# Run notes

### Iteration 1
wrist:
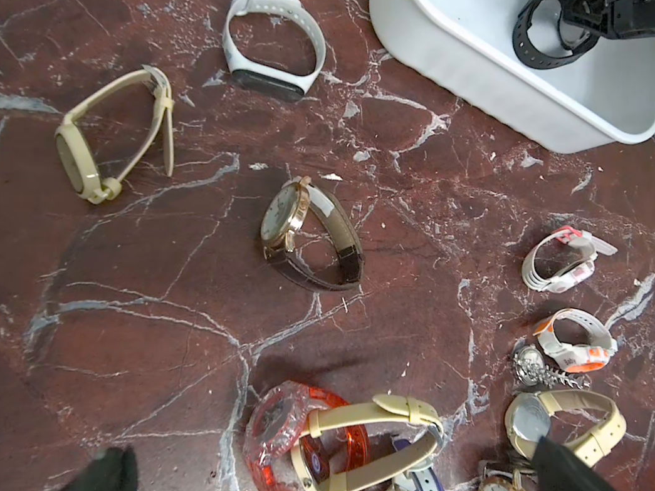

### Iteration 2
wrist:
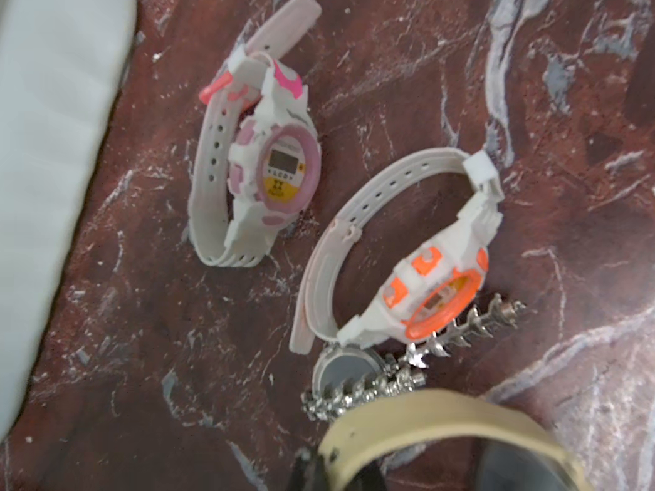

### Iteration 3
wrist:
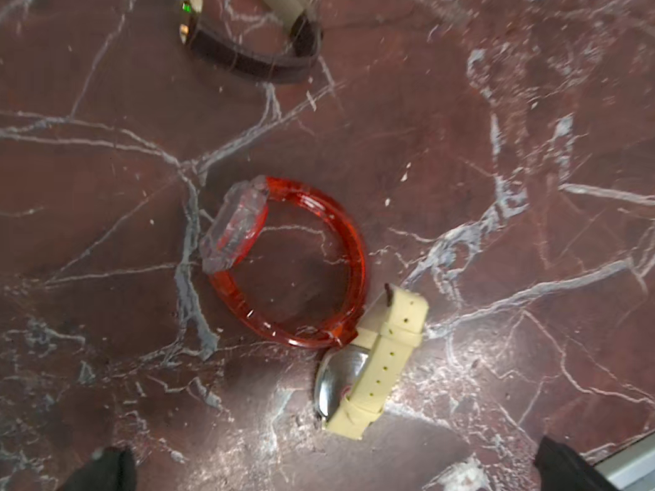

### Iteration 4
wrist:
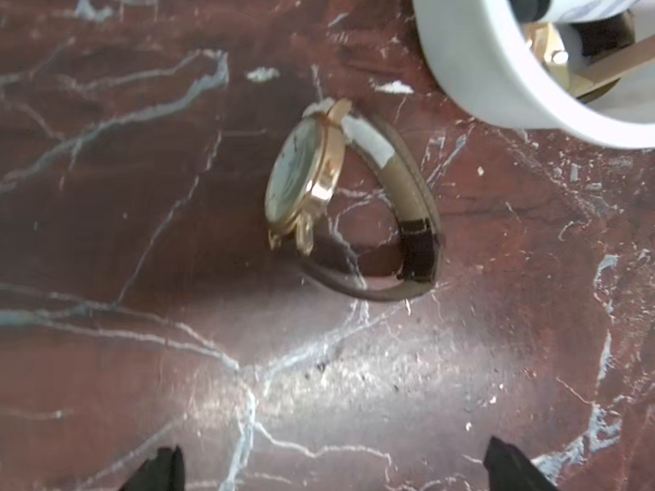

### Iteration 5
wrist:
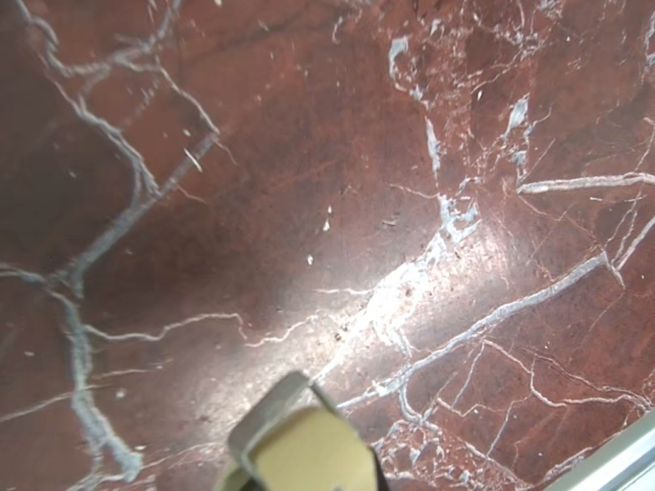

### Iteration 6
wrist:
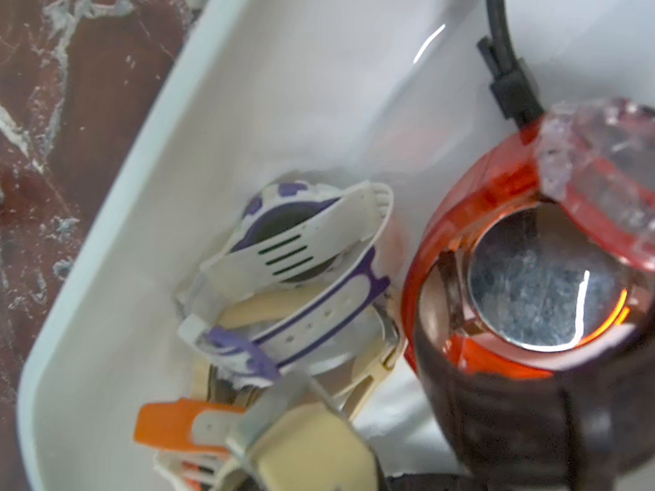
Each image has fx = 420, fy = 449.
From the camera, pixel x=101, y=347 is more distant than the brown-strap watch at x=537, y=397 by 0.058 metres.
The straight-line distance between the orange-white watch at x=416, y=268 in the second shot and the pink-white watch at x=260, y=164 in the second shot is 0.052 metres.
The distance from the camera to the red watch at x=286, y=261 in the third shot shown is 0.203 metres.
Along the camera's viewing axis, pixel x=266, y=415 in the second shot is 0.150 metres out.
